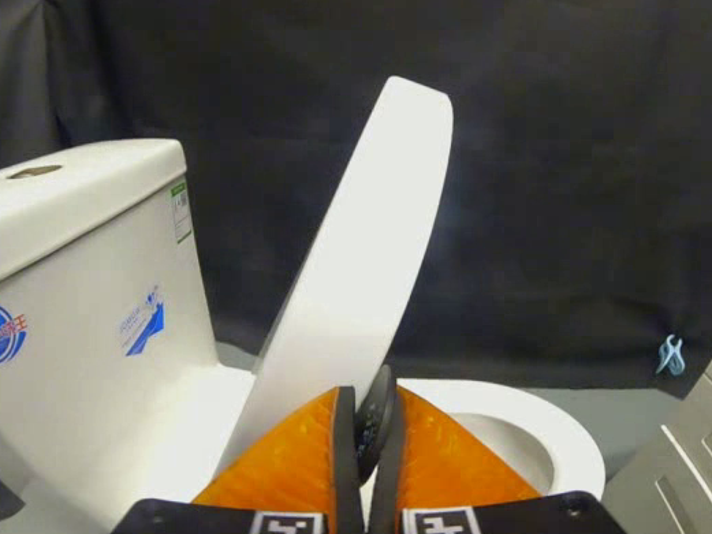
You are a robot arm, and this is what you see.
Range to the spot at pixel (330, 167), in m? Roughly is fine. 1.00 meters from the camera.
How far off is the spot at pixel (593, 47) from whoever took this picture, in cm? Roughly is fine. Somewhere near 76 centimeters.
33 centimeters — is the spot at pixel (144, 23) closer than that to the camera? Nope.
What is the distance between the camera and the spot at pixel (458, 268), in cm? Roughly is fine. I'd say 112 centimeters.
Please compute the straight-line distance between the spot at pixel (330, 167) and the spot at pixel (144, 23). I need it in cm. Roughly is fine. Straight line: 63 centimeters.
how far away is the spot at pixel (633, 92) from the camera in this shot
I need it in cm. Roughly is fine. 81 centimeters.
